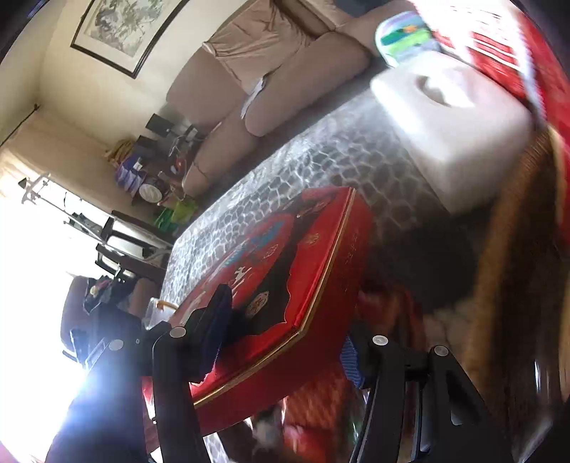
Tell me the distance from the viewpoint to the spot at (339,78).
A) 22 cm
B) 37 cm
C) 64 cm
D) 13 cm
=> C)
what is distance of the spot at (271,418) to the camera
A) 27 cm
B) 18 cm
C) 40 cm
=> B)
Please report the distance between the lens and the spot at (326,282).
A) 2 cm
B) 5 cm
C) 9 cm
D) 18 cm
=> C)
